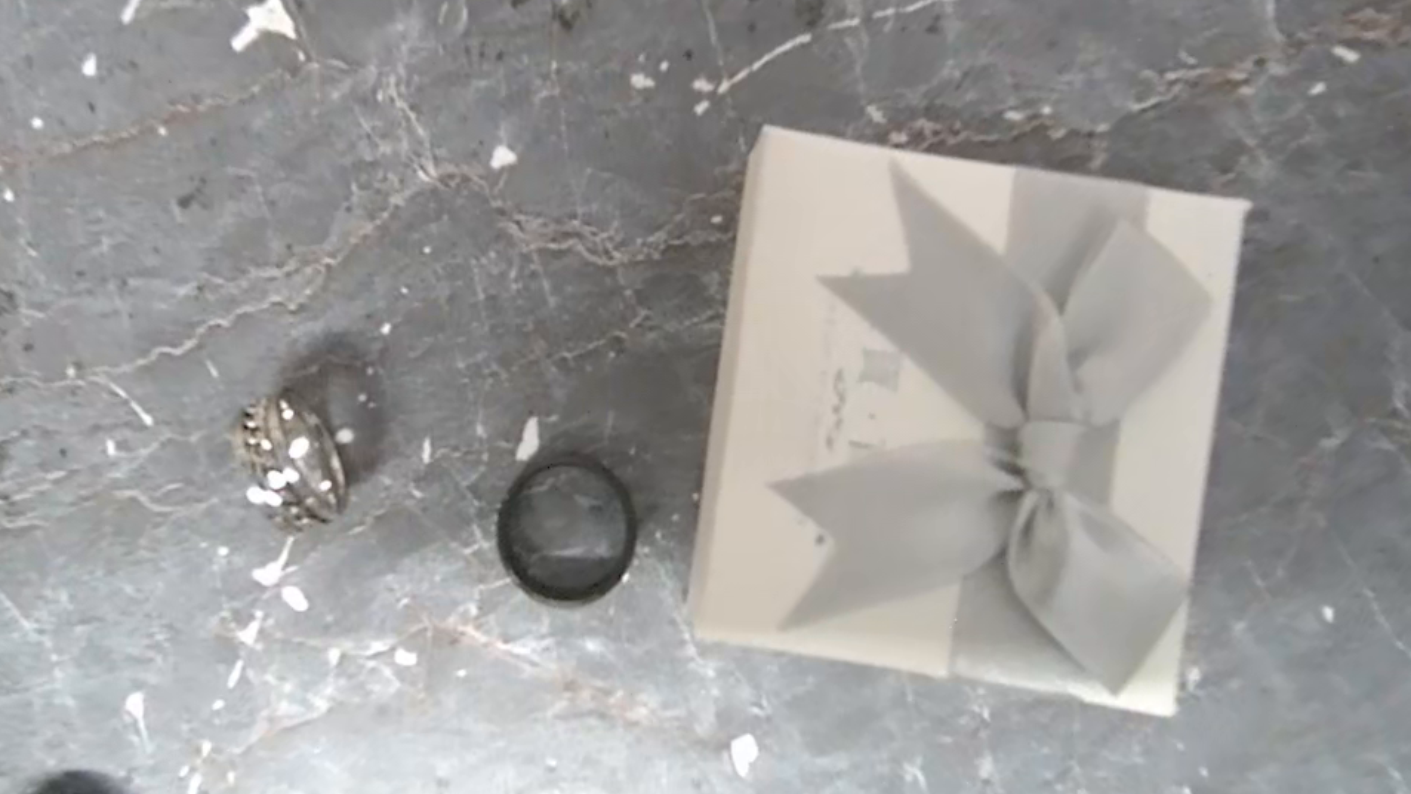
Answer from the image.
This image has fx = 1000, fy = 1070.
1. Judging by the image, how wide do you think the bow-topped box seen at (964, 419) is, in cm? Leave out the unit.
7.6
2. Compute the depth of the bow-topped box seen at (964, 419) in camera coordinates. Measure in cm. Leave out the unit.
15.2
